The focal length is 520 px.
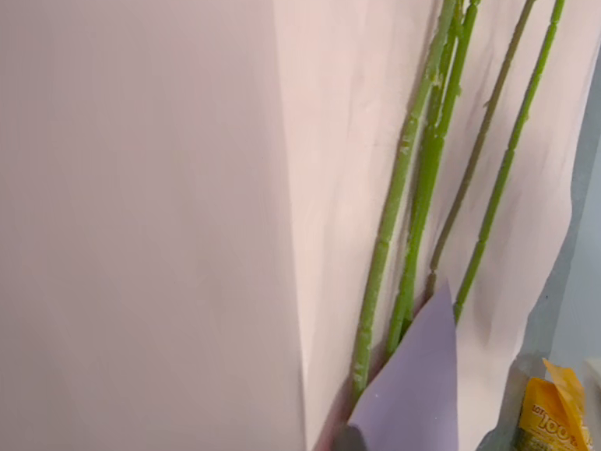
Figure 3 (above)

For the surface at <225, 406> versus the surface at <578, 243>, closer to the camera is the surface at <225, 406>.
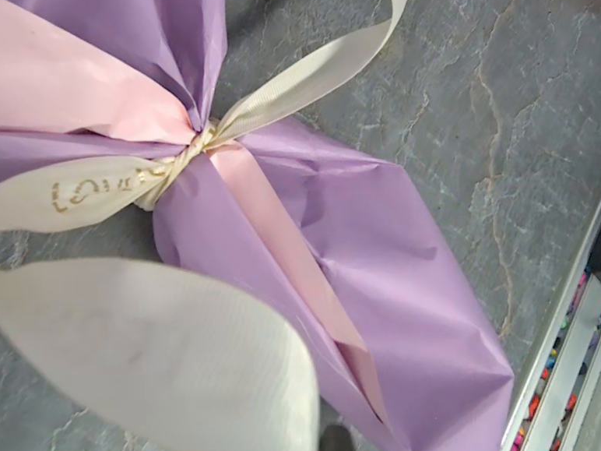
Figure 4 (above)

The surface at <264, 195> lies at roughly 194 millimeters from the camera.
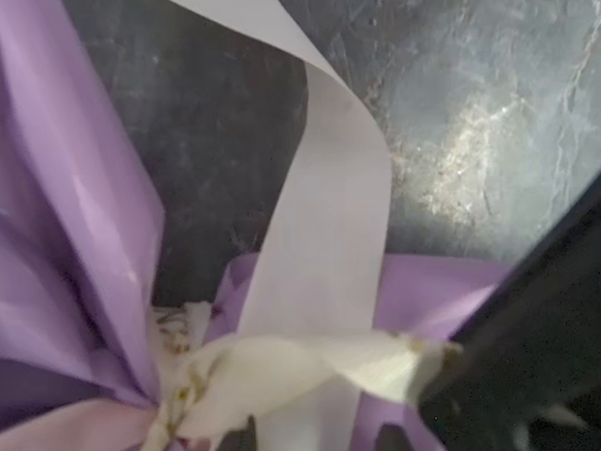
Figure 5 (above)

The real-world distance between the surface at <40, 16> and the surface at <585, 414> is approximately 98 millimeters.
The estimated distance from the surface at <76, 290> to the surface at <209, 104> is 64 millimeters.
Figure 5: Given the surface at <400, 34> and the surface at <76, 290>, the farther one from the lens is the surface at <400, 34>.
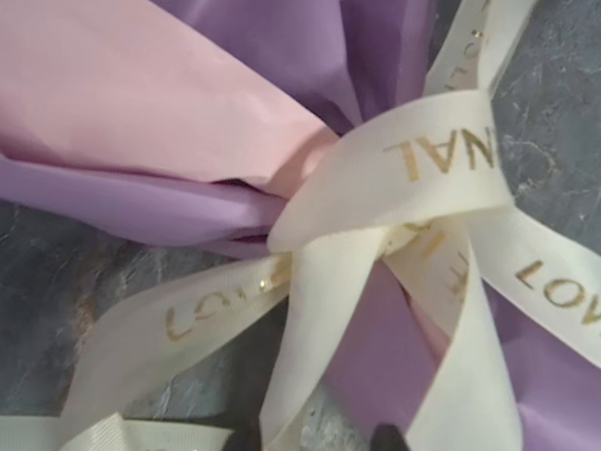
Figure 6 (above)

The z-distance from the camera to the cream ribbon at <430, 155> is 114 millimeters.
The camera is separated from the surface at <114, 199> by 115 millimeters.
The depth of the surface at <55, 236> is 173 millimeters.
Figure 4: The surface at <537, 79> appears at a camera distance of 359 millimeters.
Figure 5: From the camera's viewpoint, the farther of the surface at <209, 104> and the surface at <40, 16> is the surface at <209, 104>.
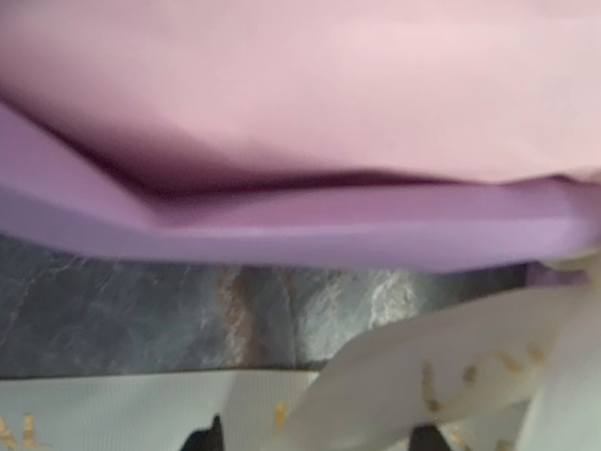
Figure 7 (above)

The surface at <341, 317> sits 135 millimeters from the camera.
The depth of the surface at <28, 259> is 120 millimeters.
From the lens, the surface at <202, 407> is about 136 millimeters away.
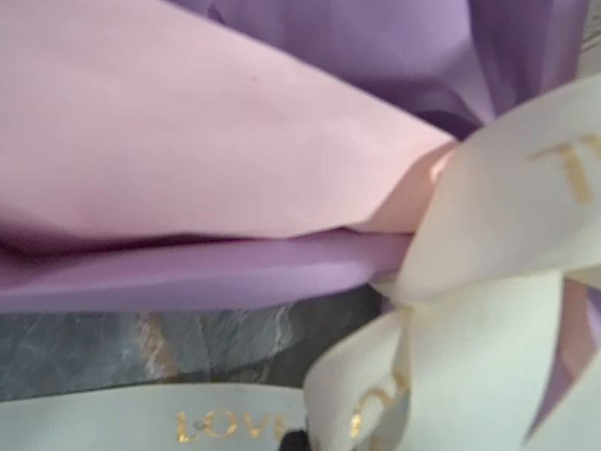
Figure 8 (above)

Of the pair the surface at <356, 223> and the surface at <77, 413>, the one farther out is the surface at <77, 413>.
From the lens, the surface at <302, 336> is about 158 millimeters away.
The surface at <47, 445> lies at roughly 148 millimeters from the camera.
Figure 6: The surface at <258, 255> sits 148 millimeters from the camera.
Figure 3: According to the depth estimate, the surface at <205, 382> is 158 millimeters from the camera.
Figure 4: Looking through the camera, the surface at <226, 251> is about 193 millimeters away.
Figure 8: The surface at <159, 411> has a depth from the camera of 153 millimeters.
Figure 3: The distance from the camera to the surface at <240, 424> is 176 millimeters.
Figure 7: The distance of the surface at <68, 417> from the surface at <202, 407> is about 31 millimeters.
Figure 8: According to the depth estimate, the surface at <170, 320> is 148 millimeters from the camera.
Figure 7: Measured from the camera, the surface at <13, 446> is 132 millimeters away.
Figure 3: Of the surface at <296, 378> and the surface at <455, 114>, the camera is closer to the surface at <296, 378>.
